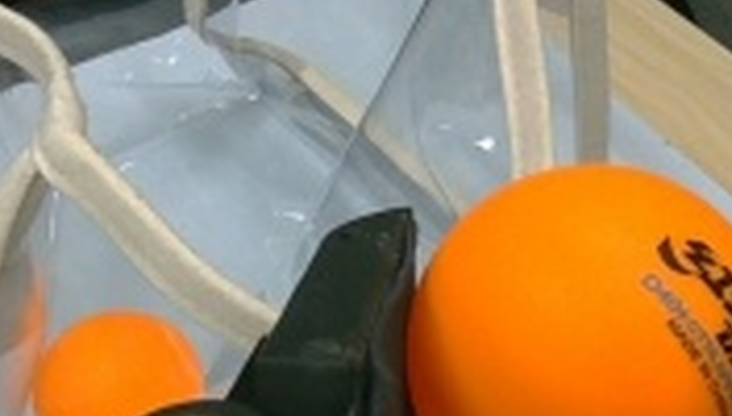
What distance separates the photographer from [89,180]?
158mm

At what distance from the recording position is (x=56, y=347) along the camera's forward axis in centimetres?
23.6

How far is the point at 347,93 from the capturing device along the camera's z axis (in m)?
0.44

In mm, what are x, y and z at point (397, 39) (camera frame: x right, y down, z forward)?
(18, -86, 468)

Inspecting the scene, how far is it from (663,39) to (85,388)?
0.38m

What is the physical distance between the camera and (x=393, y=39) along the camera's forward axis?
468 millimetres

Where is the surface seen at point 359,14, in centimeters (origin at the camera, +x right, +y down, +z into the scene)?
(-0.1, -10.1, 48.2)

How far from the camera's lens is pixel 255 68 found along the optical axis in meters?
0.44

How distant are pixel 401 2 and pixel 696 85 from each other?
0.17 meters

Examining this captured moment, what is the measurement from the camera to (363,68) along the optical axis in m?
0.45

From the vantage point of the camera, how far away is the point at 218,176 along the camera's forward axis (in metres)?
0.41

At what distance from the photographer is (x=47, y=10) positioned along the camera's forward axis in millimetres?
360

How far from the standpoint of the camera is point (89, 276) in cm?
37.9

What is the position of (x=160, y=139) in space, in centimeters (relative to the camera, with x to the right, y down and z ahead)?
(-9.0, -3.1, 43.0)
